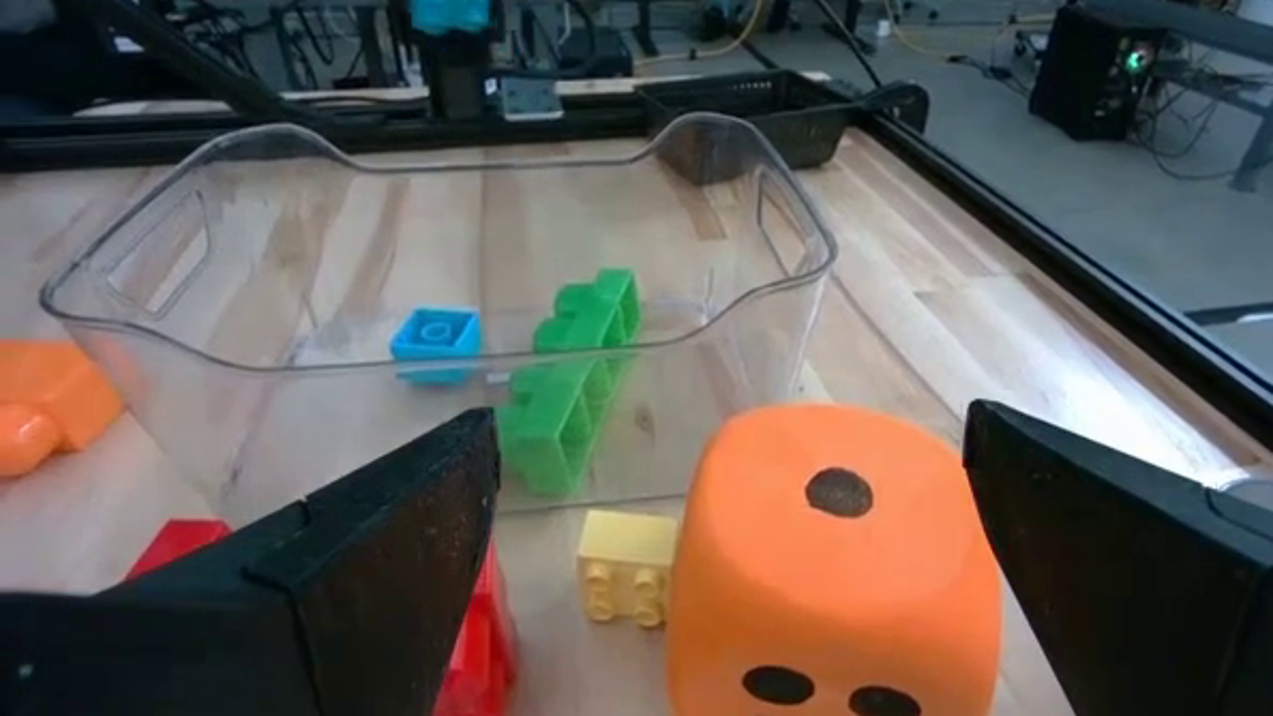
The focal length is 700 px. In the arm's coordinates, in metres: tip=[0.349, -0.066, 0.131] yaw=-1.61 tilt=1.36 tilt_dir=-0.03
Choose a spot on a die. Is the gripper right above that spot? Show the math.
Die: pixel (836, 556)
Going straight down, the gripper lands: below the image
Gap right in the image ≈ 0.026 m
Gap up in the image ≈ 0.031 m
Image right, in the arm's axes = (cos(yaw), sin(yaw)) = (cos(-1.61), sin(-1.61)) = (-0.039, -0.999)
Image up, in the arm's axes = (-sin(yaw), cos(yaw)) = (0.999, -0.039)
Move = gap right * image right + gap up * image up = 0.026 * (-0.039, -0.999) + 0.031 * (0.999, -0.039) = (0.030, -0.027) m
Target = tip + move = (0.349, -0.066) + (0.030, -0.027) = (0.379, -0.093) m
Distance to move = sqrt(0.030^2 + (-0.027)^2) = 0.040 m
Lined up (within 0.02 m)? 0.040 >= 0.02, so no
